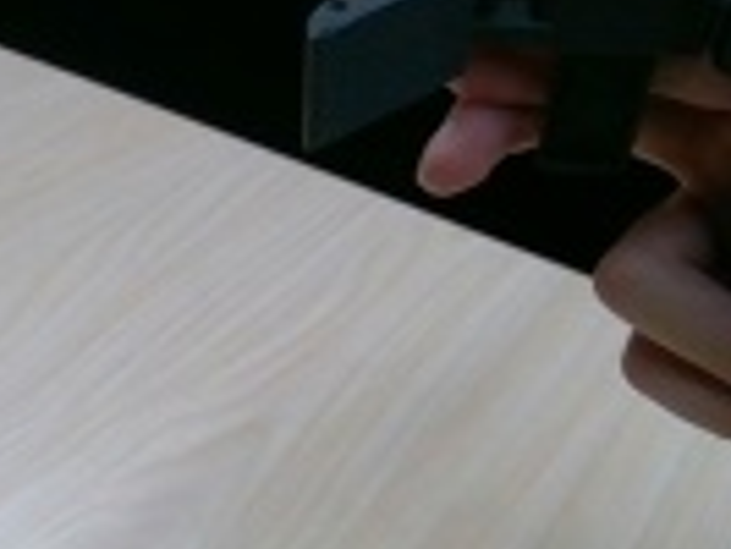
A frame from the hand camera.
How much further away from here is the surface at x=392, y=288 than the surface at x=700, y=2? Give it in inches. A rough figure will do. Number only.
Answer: 14
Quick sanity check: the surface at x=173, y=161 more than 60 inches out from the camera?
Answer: No.
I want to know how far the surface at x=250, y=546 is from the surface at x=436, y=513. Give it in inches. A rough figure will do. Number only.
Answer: 3
